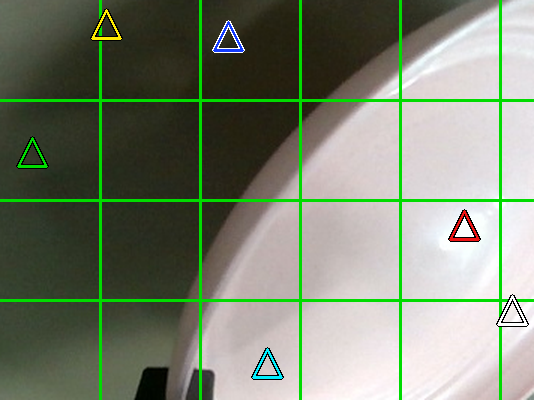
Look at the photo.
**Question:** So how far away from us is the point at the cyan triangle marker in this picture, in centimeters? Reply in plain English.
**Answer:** About 19.0 cm.

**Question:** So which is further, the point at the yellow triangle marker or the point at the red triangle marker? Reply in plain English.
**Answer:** The point at the red triangle marker is further.

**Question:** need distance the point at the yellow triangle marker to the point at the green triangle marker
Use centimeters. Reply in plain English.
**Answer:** Somewhere around 4.2 cm.

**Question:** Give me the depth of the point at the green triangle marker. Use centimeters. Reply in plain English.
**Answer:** 16.1 cm or so.

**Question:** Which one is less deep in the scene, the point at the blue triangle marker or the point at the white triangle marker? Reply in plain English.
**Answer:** Looks like the point at the blue triangle marker.

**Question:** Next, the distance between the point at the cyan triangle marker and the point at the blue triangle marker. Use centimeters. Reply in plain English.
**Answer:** Estimated: 10.4 cm.

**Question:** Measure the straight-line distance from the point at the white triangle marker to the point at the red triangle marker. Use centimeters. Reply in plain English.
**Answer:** That's roughly 5.8 cm.

